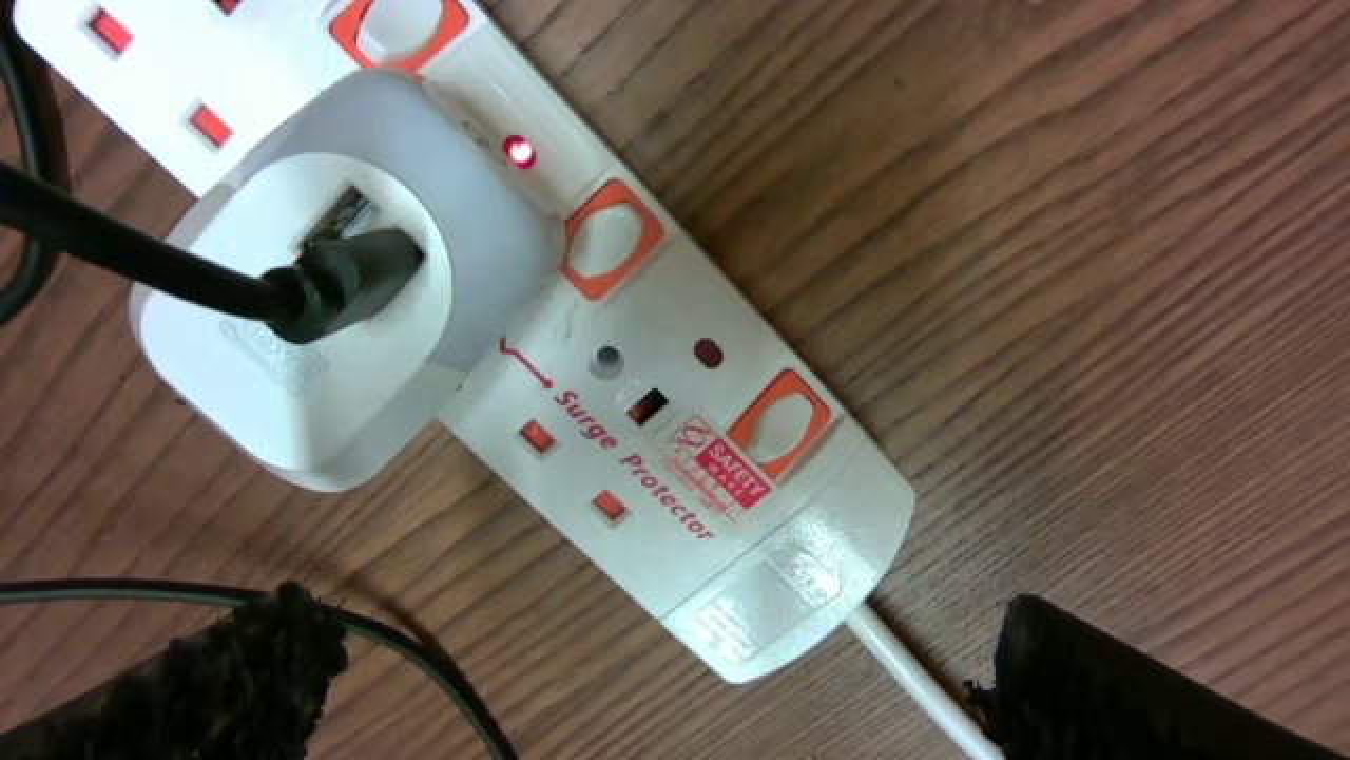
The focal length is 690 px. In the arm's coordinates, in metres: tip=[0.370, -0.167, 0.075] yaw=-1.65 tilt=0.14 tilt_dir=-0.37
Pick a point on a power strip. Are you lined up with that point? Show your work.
Power strip: at (644, 410)
Where the gripper would land: (659, 463)
Error right in the picture ≈ -0.003 m
Error up in the picture ≈ 0.012 m
Picture right, in the arm's axes = (cos(yaw), sin(yaw)) = (cos(-1.65), sin(-1.65)) = (-0.079, -0.997)
Picture up, in the arm's axes = (-sin(yaw), cos(yaw)) = (0.997, -0.079)
Move = error right × picture right + error up × picture up = -0.003 × (-0.079, -0.997) + 0.012 × (0.997, -0.079) = (0.012, 0.002) m
Target = tip + move = (0.370, -0.167) + (0.012, 0.002) = (0.382, -0.165) m
Length of the move = √(0.012² + 0.002²) = 0.012 m
Lined up (within 0.02 m)? 0.012 < 0.02, so yes
